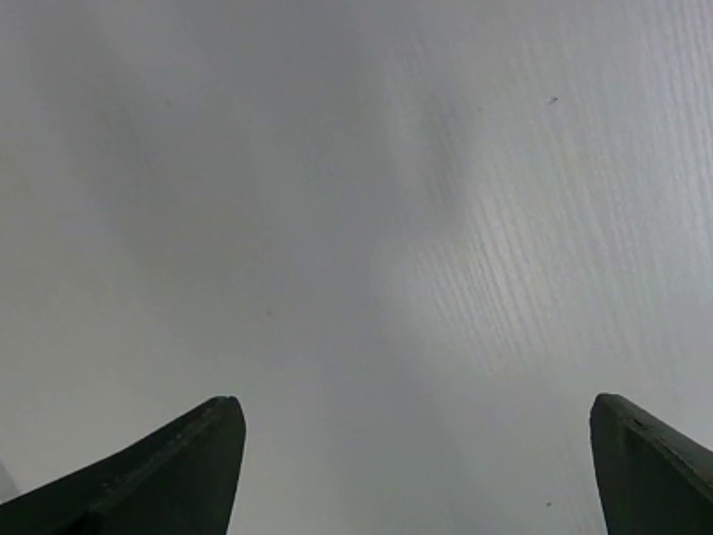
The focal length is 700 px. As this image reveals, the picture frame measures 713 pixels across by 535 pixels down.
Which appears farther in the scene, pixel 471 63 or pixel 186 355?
pixel 186 355

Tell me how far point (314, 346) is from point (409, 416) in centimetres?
5.1

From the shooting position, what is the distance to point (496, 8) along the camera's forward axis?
0.829 feet

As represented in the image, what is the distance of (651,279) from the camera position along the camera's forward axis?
0.914ft

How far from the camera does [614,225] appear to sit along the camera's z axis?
273 millimetres

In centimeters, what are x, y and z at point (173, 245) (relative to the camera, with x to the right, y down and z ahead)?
(-7.0, -0.8, 27.8)

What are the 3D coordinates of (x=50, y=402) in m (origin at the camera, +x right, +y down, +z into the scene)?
(-0.128, 0.057, 0.297)

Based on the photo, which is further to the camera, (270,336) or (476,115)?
(270,336)

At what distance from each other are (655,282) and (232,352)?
177mm

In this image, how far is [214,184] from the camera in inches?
10.68

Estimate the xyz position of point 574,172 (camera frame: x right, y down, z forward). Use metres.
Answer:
(0.085, -0.037, 0.268)

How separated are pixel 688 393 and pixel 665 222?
79mm

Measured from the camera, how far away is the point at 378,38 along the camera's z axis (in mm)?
256

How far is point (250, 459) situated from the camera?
30.3cm

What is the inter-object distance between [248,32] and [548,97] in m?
0.111

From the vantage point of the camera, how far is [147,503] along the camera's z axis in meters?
0.097

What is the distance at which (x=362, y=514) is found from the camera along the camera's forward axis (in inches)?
12.20

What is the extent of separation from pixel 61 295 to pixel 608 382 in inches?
9.01

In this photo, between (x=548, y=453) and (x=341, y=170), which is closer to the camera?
(x=341, y=170)

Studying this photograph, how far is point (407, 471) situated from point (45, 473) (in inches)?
6.23

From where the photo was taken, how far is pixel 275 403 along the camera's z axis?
29.5 cm
